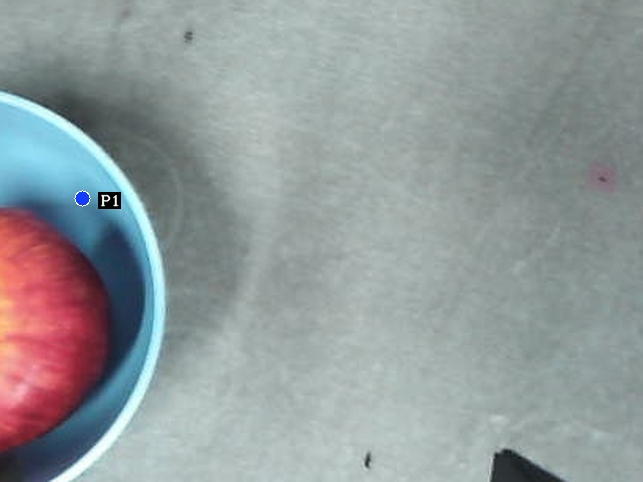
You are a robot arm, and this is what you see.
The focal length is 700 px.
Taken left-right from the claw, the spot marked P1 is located 0.060 m left.
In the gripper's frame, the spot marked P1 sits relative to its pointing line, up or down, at 0.020 m up.
